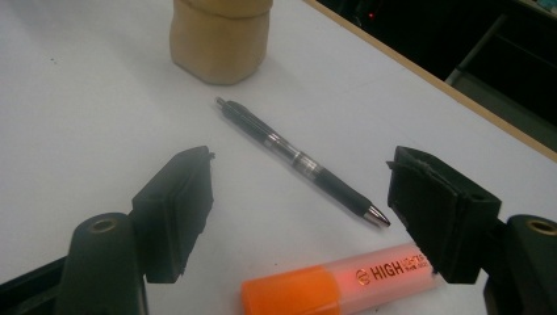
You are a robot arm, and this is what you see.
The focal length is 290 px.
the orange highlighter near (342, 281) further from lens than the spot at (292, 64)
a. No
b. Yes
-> a
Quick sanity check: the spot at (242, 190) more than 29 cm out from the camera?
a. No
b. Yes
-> a
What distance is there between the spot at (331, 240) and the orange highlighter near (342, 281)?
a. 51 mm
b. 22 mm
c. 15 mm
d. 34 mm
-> d
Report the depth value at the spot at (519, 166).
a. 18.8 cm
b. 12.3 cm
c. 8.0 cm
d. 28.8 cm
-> d
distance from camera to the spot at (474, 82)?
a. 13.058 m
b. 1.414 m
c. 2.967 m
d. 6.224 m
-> b
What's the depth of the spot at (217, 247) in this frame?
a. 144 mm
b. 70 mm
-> a
